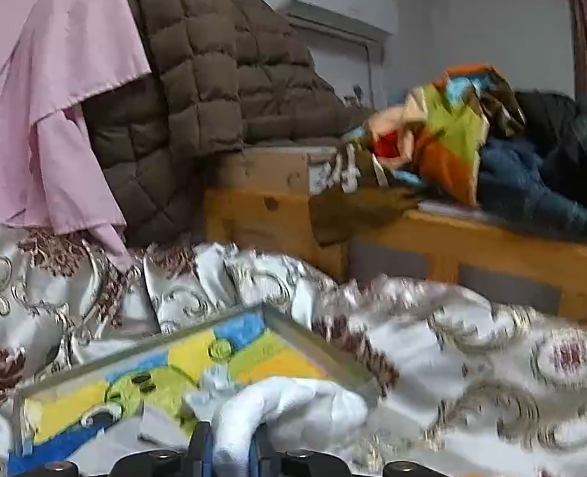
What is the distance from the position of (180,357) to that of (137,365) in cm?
5.8

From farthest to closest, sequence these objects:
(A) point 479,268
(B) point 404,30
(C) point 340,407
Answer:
(B) point 404,30 → (A) point 479,268 → (C) point 340,407

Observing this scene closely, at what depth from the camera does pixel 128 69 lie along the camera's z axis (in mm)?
844

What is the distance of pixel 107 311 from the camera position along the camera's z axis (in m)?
0.731

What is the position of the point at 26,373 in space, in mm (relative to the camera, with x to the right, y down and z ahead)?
(-365, 176, 558)

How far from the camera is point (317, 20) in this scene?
1.831 meters

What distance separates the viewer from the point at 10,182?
942 millimetres

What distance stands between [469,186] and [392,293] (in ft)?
0.587

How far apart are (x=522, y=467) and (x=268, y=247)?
0.559m

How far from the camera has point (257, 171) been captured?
86.6 centimetres

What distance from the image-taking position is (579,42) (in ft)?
7.475

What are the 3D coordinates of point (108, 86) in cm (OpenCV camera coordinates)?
(-34.3, -30.6, 83.9)

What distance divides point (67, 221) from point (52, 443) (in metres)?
0.483

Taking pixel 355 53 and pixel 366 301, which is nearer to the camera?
pixel 366 301

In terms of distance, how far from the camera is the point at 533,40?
2.495 m

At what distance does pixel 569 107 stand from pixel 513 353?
18.28 inches

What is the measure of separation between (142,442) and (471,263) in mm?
465

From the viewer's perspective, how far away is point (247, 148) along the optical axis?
908 mm

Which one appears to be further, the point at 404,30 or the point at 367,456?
the point at 404,30

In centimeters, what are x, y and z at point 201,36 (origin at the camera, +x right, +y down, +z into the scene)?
(-15.8, -38.4, 82.5)

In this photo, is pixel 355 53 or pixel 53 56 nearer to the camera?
pixel 53 56

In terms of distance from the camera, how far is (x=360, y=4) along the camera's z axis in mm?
1916

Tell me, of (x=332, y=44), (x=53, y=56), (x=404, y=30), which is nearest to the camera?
(x=53, y=56)
